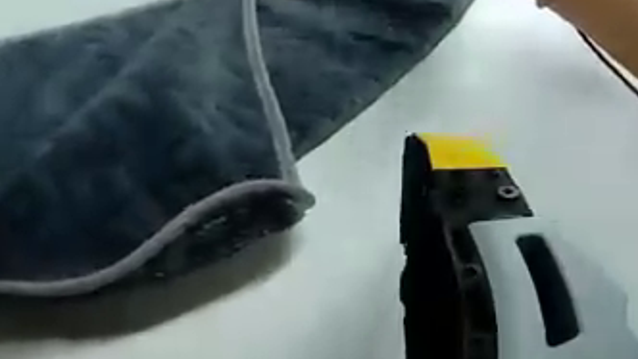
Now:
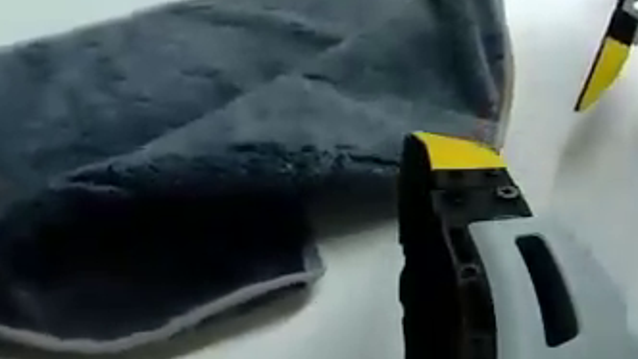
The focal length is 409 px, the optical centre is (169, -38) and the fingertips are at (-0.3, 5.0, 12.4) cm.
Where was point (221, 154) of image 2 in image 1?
[213, 152]
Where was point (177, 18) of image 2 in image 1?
[176, 14]
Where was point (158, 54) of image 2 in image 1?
[156, 51]
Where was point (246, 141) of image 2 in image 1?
[240, 139]
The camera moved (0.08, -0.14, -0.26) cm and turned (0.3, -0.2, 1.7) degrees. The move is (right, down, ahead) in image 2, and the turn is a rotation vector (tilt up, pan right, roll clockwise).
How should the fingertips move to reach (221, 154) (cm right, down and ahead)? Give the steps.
Match in image 1: (213, 152)
Lens distortion: too large to triangulate
Depth ≈ 13.2 cm
Right of the camera ≈ 1.9 cm
Down from the camera ≈ 6.8 cm
From the fingertips = (right, down, depth) − fingertips = (1.9, 6.8, 13.2) − (-0.3, 5.0, 12.4) = (2.2, 1.8, 0.8) cm
Is that point where the fingertips would close? maybe
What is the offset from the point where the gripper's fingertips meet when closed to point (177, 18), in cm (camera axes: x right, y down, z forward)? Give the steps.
Match in image 1: (176, 14)
Lens distortion: small
Without the rotation = (176, 14) rotated by (-0.3, 0.2, -1.7) degrees = (179, 16)
Disparity in x = 179 − 177 = 2 px, too small to triangulate
Depth ≈ 30.5 cm
Right of the camera = (x − centre x) × depth / focal length = (177 − 169) × 30.5 / 409 = 0.6 cm
Down from the camera = (y − centre y) × depth / focal length = (18 − (-38)) × 30.5 / 409 = 4.2 cm
From the fingertips = (right, down, depth) − fingertips = (0.6, 4.2, 30.5) − (-0.3, 5.0, 12.4) = (0.9, -0.8, 18.1) cm
Is that point where the fingertips would close? no
